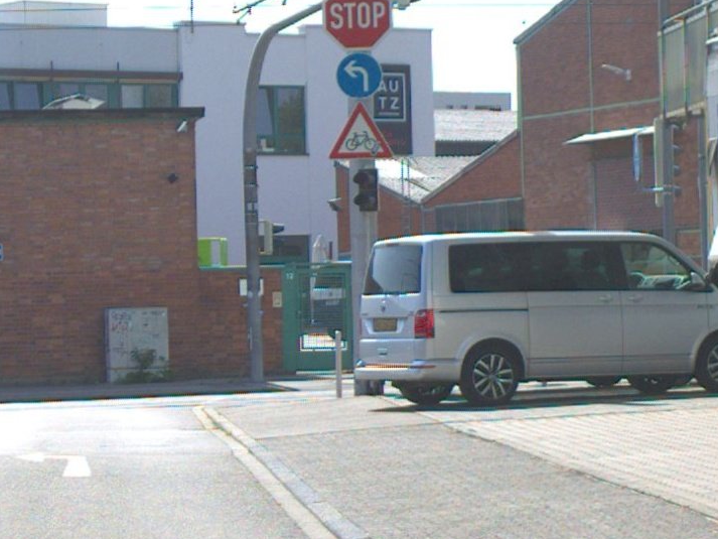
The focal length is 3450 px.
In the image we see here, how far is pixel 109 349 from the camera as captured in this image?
210 ft

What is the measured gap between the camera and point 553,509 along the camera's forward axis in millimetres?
22146

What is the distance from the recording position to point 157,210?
64.3 meters

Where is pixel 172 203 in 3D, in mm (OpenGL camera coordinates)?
(-3481, 1239, -64421)

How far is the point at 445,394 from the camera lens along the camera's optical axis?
40.3 m

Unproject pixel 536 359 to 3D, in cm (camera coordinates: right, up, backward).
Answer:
(198, -100, -3887)

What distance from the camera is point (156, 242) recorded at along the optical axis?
6429 cm

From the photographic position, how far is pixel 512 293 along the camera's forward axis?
127 feet

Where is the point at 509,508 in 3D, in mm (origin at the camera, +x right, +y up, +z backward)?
(985, -1564, -22785)

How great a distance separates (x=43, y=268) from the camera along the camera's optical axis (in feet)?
209

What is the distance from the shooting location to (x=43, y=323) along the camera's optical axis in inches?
2508

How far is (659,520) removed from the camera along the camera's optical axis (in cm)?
2044
